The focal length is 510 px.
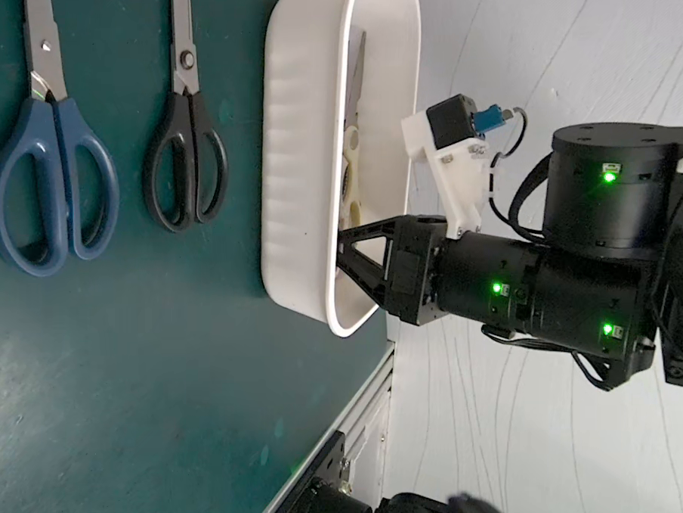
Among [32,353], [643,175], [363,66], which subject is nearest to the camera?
[32,353]

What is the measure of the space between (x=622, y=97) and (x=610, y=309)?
1.220ft

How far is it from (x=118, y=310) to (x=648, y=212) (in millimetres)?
287

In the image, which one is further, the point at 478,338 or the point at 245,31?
the point at 478,338

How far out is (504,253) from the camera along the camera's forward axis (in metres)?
0.372

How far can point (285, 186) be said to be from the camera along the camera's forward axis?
1.173 feet

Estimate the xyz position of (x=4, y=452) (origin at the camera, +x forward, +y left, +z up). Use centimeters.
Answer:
(19.7, 14.7, -8.2)

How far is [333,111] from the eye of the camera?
32.6 centimetres

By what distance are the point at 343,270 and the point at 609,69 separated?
390 millimetres

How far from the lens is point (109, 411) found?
257mm

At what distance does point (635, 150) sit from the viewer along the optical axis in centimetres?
31.1

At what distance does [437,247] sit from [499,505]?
1.836 feet

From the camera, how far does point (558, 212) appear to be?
33.8 centimetres

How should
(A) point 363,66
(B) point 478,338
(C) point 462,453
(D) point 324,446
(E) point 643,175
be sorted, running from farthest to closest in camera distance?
(C) point 462,453, (B) point 478,338, (D) point 324,446, (A) point 363,66, (E) point 643,175

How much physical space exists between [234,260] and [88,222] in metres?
0.139

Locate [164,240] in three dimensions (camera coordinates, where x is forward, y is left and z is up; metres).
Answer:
(0.278, 0.102, 0.008)

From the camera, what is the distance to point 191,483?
1.137 feet

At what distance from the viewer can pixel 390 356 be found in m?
0.783

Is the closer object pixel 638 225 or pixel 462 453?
pixel 638 225

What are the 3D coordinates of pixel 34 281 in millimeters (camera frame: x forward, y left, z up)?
(198, 134, -11)

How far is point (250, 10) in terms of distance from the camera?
32.4cm

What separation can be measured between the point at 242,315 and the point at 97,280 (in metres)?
0.152

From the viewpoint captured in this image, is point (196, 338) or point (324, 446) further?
point (324, 446)
